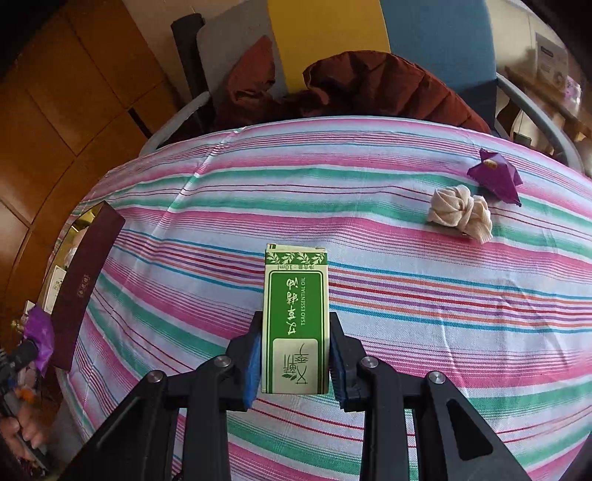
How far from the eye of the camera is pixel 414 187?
17.3cm

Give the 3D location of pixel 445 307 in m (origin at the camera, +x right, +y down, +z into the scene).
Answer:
(0.098, 0.032, 0.122)

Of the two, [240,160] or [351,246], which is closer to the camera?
[351,246]

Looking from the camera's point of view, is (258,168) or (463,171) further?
(258,168)

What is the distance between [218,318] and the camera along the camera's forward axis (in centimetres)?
15.9

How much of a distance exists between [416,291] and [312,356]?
0.086 metres

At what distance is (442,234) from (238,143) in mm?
287

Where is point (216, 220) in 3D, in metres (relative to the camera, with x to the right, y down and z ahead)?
(-0.077, -0.038, 0.216)

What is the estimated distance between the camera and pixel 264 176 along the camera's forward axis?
230 mm

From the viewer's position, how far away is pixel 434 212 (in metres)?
0.143

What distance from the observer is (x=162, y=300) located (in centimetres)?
18.2

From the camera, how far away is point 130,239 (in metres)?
0.257

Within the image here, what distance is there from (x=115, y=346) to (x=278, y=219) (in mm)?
217

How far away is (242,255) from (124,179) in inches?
20.01

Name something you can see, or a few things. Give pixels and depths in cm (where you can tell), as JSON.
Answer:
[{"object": "chair", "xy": [436, 40]}, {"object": "rolled beige cloth", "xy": [460, 214], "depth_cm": 13.0}, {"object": "rust-brown jacket", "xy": [370, 85], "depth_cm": 31.5}]

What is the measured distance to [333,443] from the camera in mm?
98

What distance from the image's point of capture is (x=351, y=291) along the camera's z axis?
14.7 centimetres

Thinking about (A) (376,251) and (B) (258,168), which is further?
(B) (258,168)
